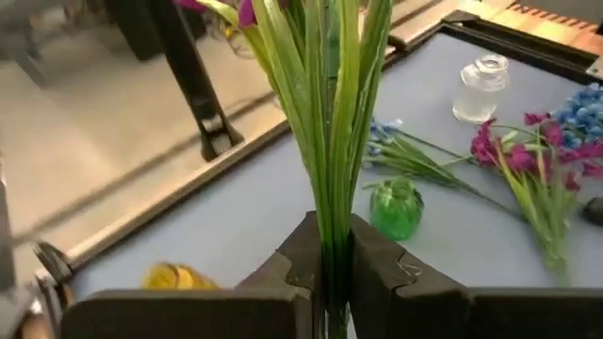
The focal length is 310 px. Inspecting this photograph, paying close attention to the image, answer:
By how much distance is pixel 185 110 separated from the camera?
6.533ft

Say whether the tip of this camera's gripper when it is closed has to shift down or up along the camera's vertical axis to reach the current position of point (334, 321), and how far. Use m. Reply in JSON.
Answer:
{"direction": "down", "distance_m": 0.026}

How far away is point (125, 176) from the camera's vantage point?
1.687 m

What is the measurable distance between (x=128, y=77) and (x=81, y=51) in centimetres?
76.5

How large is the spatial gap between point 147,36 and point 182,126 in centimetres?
96.1

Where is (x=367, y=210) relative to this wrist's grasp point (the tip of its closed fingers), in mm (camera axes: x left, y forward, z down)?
(-80, 322, 35)

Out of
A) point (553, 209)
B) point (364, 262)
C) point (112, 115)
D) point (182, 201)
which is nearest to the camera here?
point (364, 262)

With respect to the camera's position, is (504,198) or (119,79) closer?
(504,198)

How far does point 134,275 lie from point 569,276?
0.538m

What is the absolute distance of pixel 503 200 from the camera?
416 mm

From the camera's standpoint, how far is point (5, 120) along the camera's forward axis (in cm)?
214.7

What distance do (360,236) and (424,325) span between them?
4.0 cm

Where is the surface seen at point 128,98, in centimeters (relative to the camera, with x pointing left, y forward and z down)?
(124.5, 214.7, -52.5)

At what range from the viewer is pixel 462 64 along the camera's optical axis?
60.5 centimetres

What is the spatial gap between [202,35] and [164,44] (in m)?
1.578

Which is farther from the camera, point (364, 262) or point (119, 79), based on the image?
point (119, 79)

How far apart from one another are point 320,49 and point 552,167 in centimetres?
44.7

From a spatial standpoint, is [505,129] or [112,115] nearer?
[505,129]

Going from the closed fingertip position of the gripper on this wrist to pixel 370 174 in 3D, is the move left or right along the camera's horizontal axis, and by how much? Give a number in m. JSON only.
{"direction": "right", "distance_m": 0.091}

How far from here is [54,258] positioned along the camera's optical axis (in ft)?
1.336

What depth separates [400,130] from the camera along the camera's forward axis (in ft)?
1.699

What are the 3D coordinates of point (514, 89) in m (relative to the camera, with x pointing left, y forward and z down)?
(-0.380, 0.545, -0.149)

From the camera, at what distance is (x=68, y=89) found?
230.3 cm

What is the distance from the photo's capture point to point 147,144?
1827 mm

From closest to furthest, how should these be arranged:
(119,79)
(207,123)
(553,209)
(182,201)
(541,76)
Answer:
(553,209) < (182,201) < (541,76) < (207,123) < (119,79)

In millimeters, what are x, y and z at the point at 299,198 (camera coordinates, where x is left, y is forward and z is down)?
(8, 456, 39)

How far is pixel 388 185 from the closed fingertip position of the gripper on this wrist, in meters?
0.286
